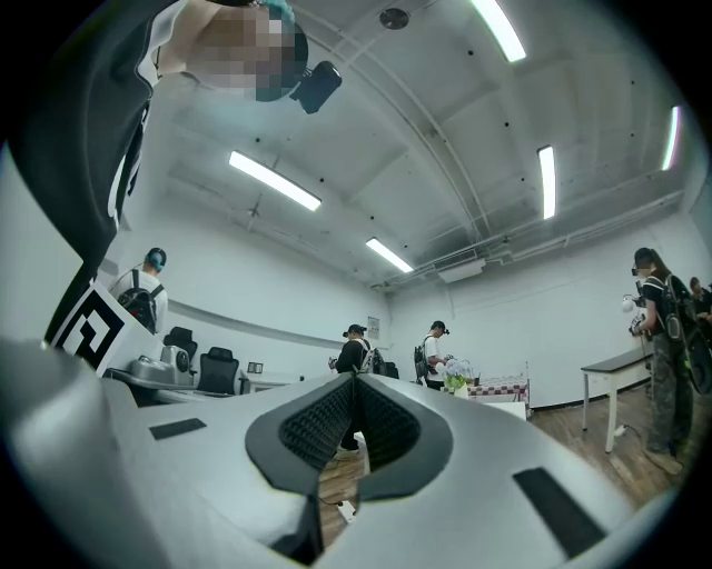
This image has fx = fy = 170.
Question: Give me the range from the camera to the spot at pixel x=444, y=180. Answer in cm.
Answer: roughly 204.9 cm

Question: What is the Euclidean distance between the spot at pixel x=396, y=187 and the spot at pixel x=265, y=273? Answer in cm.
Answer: roughly 258.8 cm

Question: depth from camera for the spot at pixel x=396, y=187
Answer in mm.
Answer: roughly 2292 mm

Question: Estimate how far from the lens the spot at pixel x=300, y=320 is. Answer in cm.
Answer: roughly 294.9 cm

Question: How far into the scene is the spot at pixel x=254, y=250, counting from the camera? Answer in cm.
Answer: roughly 267.3 cm

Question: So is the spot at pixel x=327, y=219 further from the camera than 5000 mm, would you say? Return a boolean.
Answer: false

